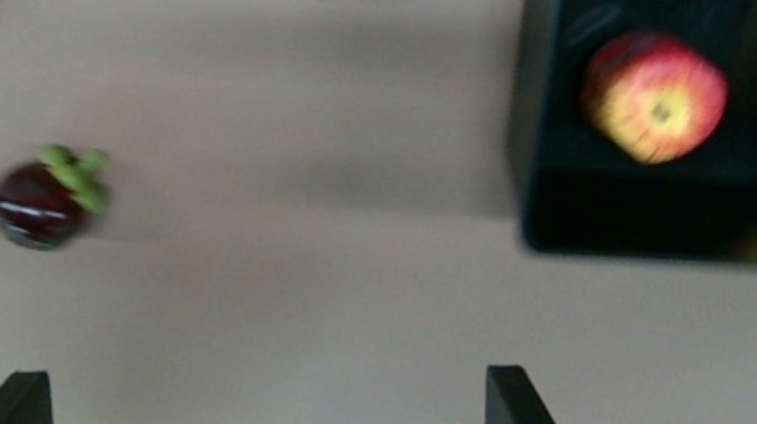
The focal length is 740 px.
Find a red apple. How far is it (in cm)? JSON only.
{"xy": [653, 94], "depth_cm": 39.7}
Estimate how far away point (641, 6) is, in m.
0.445
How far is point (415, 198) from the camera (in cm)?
49.6
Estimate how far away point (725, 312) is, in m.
0.513
